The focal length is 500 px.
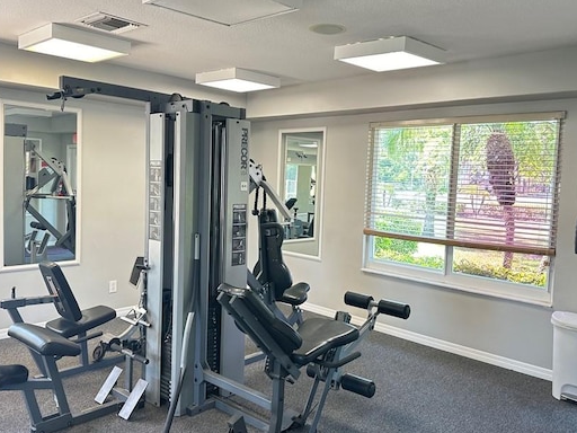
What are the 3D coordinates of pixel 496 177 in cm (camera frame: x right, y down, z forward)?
(171, -32, 420)

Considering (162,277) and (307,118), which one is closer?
(162,277)

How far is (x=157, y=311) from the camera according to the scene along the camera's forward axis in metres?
3.13

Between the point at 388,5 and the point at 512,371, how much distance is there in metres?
2.98

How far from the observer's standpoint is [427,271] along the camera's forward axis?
4700mm

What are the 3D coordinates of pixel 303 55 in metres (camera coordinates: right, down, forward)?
(0.12, -1.27, 3.97)

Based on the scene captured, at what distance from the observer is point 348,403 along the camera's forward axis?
3.36m

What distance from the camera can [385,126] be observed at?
486 centimetres

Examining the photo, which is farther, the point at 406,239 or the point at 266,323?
the point at 406,239

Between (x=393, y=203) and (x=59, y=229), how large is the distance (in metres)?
3.16

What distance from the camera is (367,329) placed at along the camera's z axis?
320cm

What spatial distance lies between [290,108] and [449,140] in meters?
1.71

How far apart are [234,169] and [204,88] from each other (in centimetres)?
247

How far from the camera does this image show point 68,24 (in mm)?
3247

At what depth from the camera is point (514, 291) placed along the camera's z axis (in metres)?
4.18

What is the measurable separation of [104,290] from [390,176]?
9.94 feet

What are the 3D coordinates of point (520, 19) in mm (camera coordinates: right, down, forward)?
(1344, -1143, 2961)

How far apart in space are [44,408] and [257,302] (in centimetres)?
168

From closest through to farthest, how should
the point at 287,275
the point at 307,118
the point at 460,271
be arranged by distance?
the point at 287,275 → the point at 460,271 → the point at 307,118

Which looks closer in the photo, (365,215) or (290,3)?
(290,3)

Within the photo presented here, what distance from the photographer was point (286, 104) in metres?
5.37

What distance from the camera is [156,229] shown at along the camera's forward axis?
312 cm

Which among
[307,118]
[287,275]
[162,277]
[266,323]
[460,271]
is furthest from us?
[307,118]
